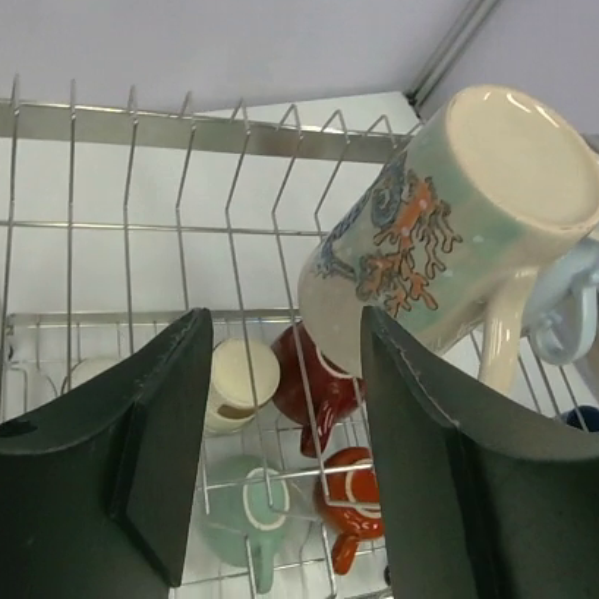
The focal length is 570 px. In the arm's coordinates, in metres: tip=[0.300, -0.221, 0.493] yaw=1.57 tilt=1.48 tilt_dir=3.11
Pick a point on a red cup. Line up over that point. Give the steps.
Red cup: at (334, 397)
Spot straight below the gripper: (122, 545)
Error right in the picture ≈ 0.168 m
Error up in the picture ≈ 0.122 m
Picture right, in the arm's axes = (cos(yaw), sin(yaw)) = (cos(1.57), sin(1.57)) = (0.001, 1.000)
Picture up, in the arm's axes = (-sin(yaw), cos(yaw)) = (-1.000, 0.001)
Move = error right × picture right + error up × picture up = 0.168 × (0.001, 1.000) + 0.122 × (-1.000, 0.001) = (-0.122, 0.168) m
New position = tip + move = (0.300, -0.221) + (-0.122, 0.168) = (0.178, -0.053) m
Length of the move = √((-0.122)² + 0.168²) = 0.208 m
Lined up before moving (within 0.02 m)? 0.208 ≥ 0.02, so no
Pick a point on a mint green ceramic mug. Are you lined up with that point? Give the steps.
Mint green ceramic mug: at (246, 522)
Spot straight below the gripper: (122, 545)
Error right in the picture ≈ 0.090 m
Error up in the picture ≈ 0.011 m
Picture right, in the arm's axes = (cos(yaw), sin(yaw)) = (cos(1.57), sin(1.57)) = (0.001, 1.000)
Picture up, in the arm's axes = (-sin(yaw), cos(yaw)) = (-1.000, 0.001)
Move = error right × picture right + error up × picture up = 0.090 × (0.001, 1.000) + 0.011 × (-1.000, 0.001) = (-0.011, 0.090) m
New position = tip + move = (0.300, -0.221) + (-0.011, 0.090) = (0.289, -0.131) m
Length of the move = √((-0.011)² + 0.090²) = 0.091 m
Lined up (within 0.02 m)? 0.091 ≥ 0.02, so no
